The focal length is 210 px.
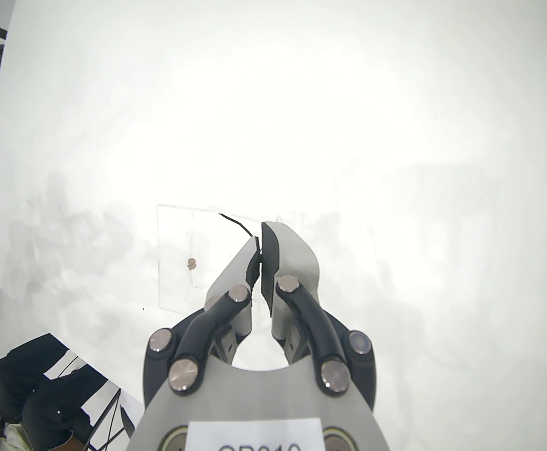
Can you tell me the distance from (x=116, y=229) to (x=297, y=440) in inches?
10.47

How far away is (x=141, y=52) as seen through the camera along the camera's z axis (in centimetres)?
19.4

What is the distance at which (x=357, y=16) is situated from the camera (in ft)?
0.476

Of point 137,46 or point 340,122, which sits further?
point 137,46

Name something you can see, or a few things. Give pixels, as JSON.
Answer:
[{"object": "thin black zip tie", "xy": [233, 221]}, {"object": "small clear plate", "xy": [174, 240]}]

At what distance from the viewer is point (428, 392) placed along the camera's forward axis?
17.1 centimetres

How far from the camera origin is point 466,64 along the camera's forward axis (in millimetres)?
132

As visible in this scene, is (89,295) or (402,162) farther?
(89,295)

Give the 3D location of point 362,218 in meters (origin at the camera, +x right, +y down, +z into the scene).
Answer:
(0.076, -0.005, 0.167)

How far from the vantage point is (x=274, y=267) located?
9.6 centimetres

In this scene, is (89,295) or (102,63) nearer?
(102,63)

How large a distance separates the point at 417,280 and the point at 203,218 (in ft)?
0.642

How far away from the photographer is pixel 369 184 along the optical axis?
16.2 cm

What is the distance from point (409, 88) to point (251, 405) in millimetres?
208

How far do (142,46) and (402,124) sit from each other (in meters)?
0.259

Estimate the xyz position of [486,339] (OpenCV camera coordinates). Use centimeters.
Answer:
(17.9, 9.3, 15.4)

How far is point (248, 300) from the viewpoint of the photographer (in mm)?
80

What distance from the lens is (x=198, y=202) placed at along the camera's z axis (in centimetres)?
20.2
